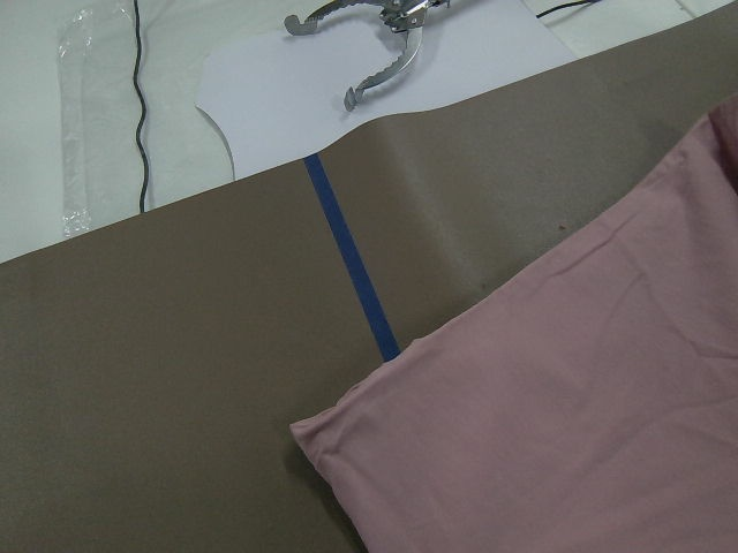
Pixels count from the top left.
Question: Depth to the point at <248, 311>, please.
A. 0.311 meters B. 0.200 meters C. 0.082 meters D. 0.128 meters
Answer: A. 0.311 meters

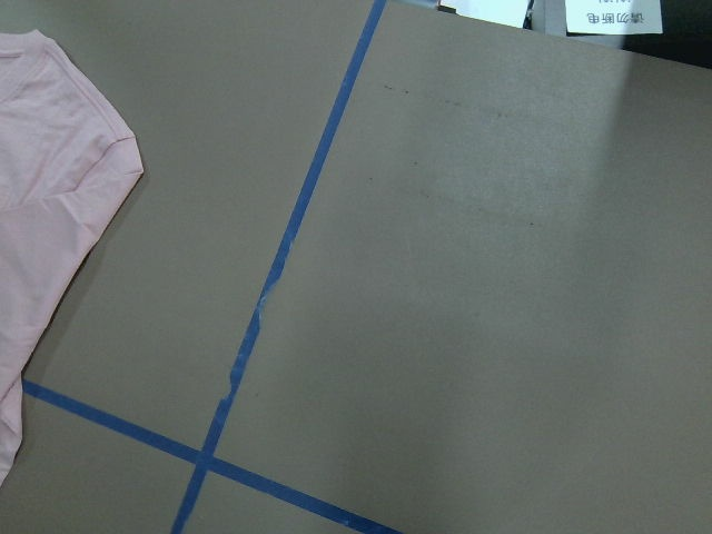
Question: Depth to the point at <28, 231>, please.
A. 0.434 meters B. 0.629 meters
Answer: A. 0.434 meters

